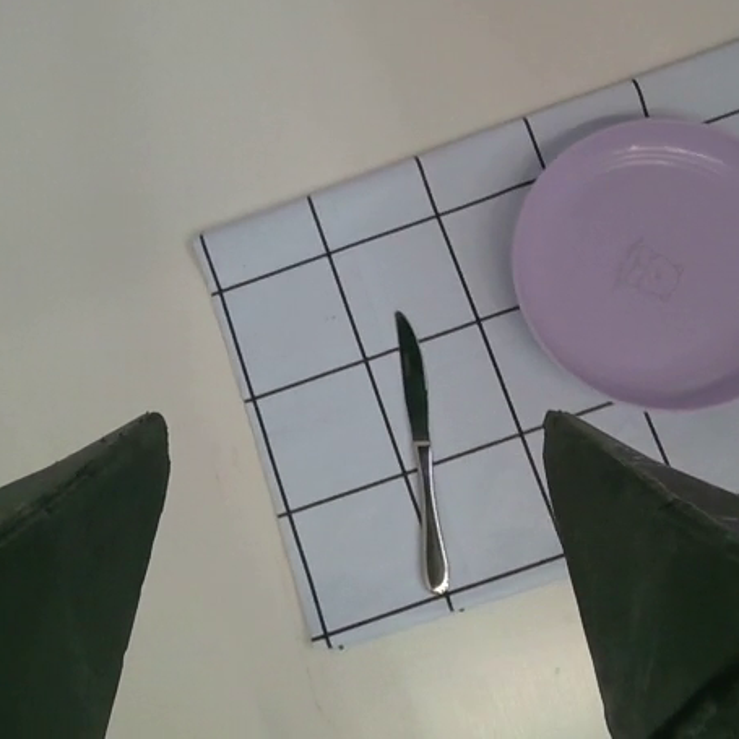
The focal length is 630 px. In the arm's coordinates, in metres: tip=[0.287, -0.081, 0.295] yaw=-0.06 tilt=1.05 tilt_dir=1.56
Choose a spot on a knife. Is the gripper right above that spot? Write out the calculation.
Knife: at (423, 449)
Spot straight below the gripper: (399, 448)
Offset right in the image ≈ 0.016 m
Offset up in the image ≈ -0.001 m
Image right, in the arm's axes = (cos(yaw), sin(yaw)) = (cos(-0.06), sin(-0.06)) = (0.998, -0.060)
Image up, in the arm's axes = (-sin(yaw), cos(yaw)) = (0.060, 0.998)
Move = offset right × image right + offset up × image up = 0.016 × (0.998, -0.060) + (-0.001) × (0.060, 0.998) = (0.016, -0.002) m
New position = tip + move = (0.287, -0.081) + (0.016, -0.002) = (0.303, -0.083) m
Length of the move = √(0.016² + (-0.002)²) = 0.016 m
Lined up (within 0.02 m)? 0.016 < 0.02, so yes
